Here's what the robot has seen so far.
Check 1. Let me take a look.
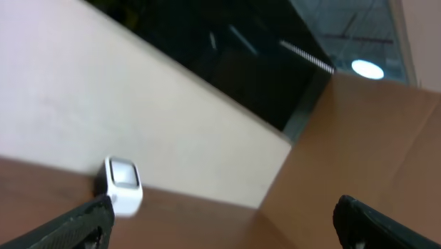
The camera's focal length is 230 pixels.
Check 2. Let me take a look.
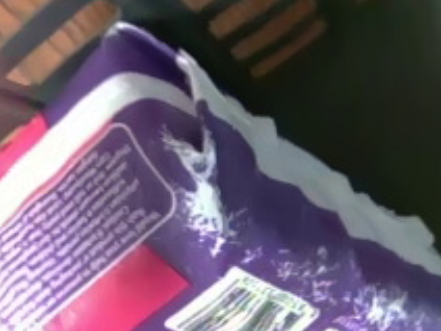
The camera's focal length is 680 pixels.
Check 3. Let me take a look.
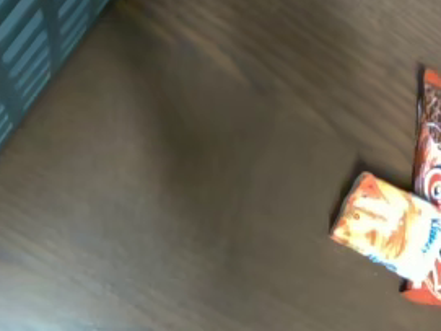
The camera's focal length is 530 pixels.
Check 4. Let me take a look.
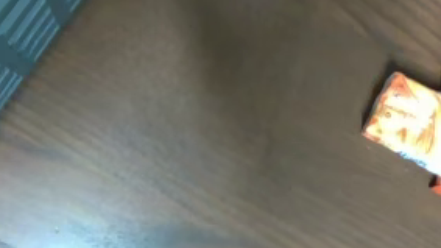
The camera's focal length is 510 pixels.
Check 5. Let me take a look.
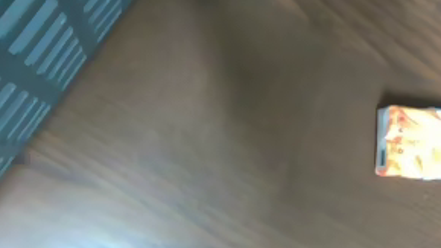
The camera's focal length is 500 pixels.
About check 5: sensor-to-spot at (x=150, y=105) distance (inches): 14.7
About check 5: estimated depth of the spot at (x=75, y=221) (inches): 14.2
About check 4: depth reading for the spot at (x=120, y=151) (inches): 14.2
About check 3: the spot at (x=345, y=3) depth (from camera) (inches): 16.6
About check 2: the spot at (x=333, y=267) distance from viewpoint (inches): 6.0
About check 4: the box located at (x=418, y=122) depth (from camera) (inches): 14.0
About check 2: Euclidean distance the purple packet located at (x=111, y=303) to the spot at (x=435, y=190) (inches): 5.2
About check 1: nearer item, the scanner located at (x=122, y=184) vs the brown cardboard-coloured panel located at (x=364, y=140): scanner
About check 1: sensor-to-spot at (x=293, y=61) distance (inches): 52.6
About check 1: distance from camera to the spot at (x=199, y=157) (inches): 32.1
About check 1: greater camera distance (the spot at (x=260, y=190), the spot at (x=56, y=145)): spot at (x=260, y=190)
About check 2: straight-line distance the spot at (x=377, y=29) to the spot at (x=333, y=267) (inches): 4.3
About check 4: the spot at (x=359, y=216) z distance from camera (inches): 14.9
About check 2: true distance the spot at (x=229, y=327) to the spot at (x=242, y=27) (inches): 3.2
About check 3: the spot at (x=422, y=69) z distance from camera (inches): 16.8
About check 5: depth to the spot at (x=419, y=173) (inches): 13.8
